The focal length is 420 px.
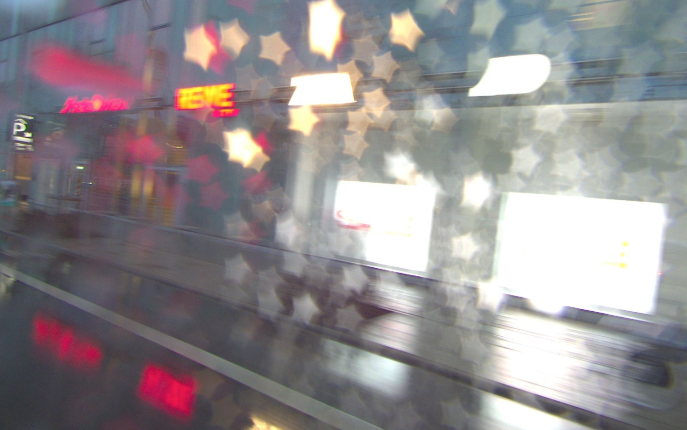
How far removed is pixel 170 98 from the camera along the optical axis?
16.2 m

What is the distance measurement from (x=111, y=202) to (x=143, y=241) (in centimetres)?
693

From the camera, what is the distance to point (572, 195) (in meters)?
9.24

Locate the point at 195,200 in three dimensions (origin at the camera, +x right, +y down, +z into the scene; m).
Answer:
(-5.33, -0.50, 15.17)

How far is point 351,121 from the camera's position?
7132 mm

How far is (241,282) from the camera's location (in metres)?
8.09

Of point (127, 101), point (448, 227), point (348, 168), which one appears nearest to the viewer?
point (348, 168)

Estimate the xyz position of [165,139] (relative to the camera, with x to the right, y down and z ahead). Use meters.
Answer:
(-6.70, -2.72, 15.98)

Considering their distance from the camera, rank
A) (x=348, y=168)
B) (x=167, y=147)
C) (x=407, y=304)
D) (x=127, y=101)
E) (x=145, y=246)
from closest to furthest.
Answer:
(x=348, y=168)
(x=407, y=304)
(x=145, y=246)
(x=167, y=147)
(x=127, y=101)

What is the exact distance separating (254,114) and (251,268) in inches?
220

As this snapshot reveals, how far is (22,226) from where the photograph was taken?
12.2 meters

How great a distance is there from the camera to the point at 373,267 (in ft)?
34.8

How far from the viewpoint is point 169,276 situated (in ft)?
26.5

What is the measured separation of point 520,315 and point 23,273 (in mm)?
8776

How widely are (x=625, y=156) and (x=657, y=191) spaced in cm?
83

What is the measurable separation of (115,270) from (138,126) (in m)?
11.1

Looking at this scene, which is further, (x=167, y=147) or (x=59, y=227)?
(x=167, y=147)

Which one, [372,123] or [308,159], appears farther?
[308,159]

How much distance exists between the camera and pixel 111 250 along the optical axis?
10.5 m

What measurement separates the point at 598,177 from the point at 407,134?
4744mm

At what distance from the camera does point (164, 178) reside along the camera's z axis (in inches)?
632

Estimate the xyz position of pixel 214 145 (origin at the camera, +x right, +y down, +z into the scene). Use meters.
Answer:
(-4.56, -2.36, 14.85)
